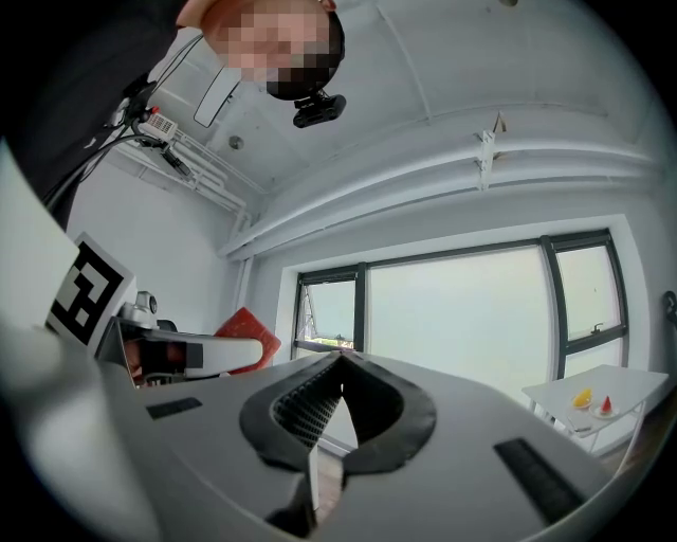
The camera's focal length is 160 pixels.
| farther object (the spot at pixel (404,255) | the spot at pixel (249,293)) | The spot at pixel (249,293) |
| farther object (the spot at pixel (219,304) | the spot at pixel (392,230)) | The spot at pixel (219,304) |
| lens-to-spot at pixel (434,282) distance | 4.0 feet |
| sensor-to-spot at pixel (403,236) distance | 3.7 feet |
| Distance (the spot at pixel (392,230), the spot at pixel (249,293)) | 6.8 feet |
